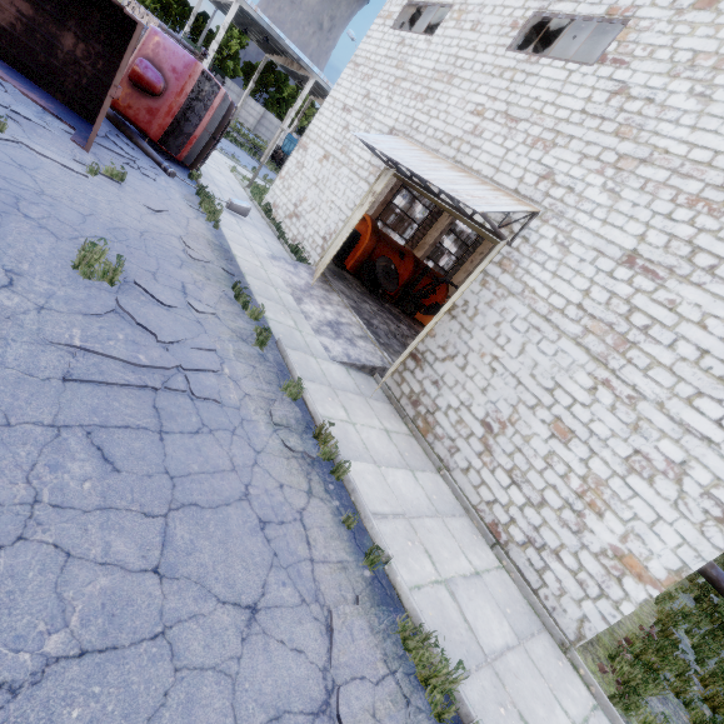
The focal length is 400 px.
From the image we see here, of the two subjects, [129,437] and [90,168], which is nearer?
[129,437]

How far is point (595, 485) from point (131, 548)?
6917mm

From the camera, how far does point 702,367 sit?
639 cm

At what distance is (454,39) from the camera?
40.1 ft

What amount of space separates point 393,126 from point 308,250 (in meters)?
4.98

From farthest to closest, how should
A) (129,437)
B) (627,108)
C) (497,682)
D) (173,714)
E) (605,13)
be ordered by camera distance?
(605,13), (627,108), (497,682), (129,437), (173,714)

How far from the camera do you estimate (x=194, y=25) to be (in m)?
47.0

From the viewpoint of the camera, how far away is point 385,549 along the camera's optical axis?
204 inches

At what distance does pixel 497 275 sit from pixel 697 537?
19.1 feet

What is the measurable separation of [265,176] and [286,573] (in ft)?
91.0

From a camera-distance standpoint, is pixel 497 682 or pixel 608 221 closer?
pixel 497 682

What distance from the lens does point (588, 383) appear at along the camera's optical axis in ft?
24.2

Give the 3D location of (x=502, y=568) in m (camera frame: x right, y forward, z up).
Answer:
(2.40, 7.03, -3.55)

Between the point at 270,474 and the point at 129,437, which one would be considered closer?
the point at 129,437

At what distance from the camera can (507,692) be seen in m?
4.85

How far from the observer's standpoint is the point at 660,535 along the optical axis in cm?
622

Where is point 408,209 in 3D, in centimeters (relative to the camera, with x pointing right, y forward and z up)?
(520, 4537, 1738)

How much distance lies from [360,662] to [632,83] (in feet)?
36.3

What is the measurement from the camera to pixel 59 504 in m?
3.18

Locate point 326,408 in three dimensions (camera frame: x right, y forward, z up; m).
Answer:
(-0.66, 7.38, -0.85)

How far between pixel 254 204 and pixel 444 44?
31.1 ft

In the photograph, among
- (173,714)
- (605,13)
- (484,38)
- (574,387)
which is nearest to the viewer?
(173,714)

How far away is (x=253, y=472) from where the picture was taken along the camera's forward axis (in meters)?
4.88
